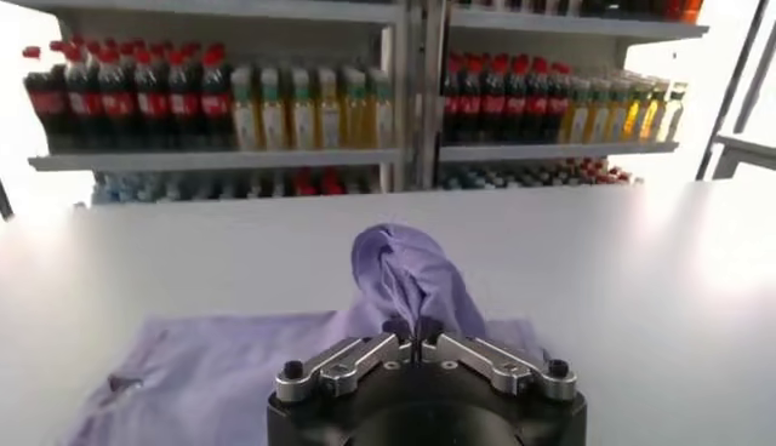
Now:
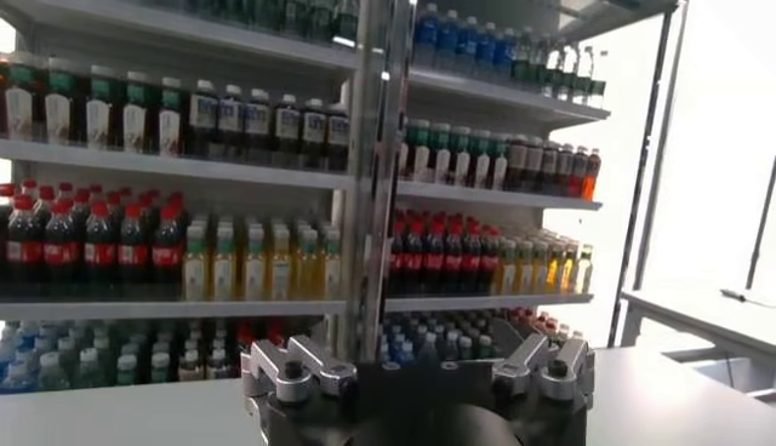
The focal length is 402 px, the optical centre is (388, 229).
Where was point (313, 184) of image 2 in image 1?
[360, 19]
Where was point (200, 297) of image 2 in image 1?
[254, 147]
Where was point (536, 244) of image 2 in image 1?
[615, 83]
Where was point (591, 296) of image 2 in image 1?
[675, 144]
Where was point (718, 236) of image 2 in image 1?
out of view
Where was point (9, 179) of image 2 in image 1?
[58, 37]
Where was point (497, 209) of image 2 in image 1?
[571, 48]
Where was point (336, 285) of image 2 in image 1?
[388, 133]
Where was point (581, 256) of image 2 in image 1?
[670, 97]
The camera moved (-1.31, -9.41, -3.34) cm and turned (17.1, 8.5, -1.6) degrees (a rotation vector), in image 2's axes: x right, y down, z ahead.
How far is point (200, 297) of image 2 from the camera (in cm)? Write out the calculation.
In image 1: (254, 147)
Lens distortion: small
Corrected for the turn = (254, 147) rotated by (-17.1, -8.5, 1.6) degrees = (187, 262)
Shift in y = 262 - 297 = -35 px
Pixels from centre = 262 - 229 = 33 px
Depth = (focal length × move down - pixels from centre × move ahead) / shift = (402 × (-9.41) - 33 × (-3.34)) / (-35) = (-3782.82 - (-110.22)) / (-35) = -3672.6 / (-35) = 104.9 cm
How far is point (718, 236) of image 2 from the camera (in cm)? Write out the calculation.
In image 1: out of view, so can't triangulate
Depth ≈ 276.5 cm
